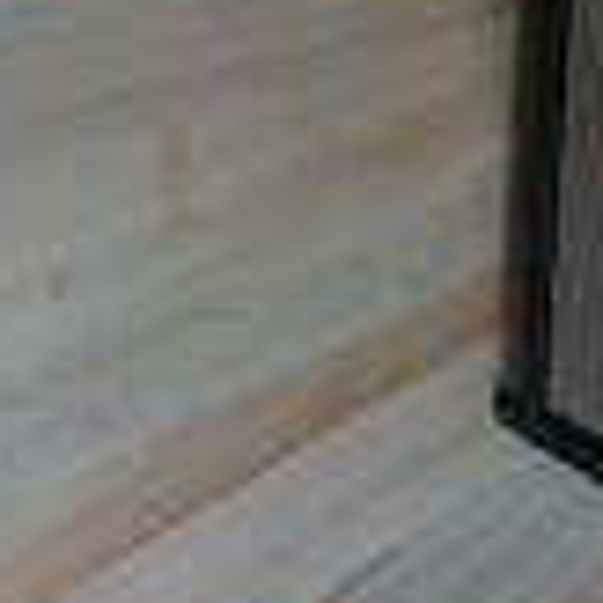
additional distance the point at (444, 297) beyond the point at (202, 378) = 10.1 cm
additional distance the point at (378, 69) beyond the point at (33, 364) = 9.5 cm
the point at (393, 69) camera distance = 48.9 cm
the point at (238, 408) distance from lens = 46.1 cm
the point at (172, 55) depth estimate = 40.7 cm
